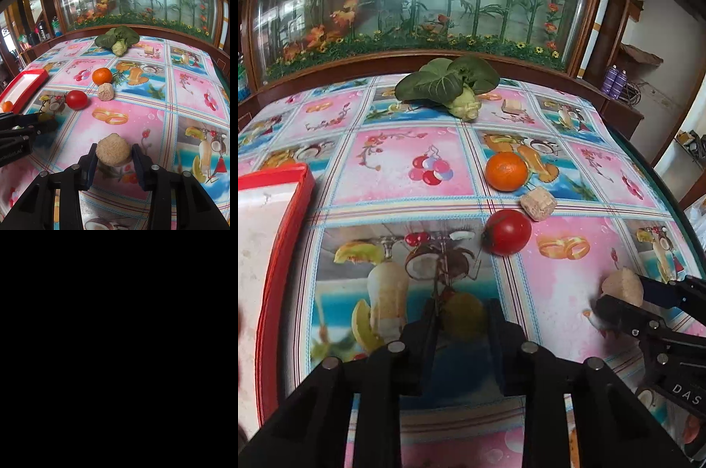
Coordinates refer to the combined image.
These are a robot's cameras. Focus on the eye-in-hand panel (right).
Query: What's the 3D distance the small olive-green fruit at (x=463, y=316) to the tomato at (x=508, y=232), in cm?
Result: 5.8cm
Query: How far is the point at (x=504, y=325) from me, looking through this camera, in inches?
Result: 3.5in
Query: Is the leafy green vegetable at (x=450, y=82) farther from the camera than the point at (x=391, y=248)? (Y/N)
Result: Y
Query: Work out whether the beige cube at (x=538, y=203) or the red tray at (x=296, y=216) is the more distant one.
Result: The beige cube
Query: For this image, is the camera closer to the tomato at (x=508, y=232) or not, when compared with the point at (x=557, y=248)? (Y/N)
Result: Y
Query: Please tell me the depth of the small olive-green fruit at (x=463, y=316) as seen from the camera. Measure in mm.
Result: 99mm
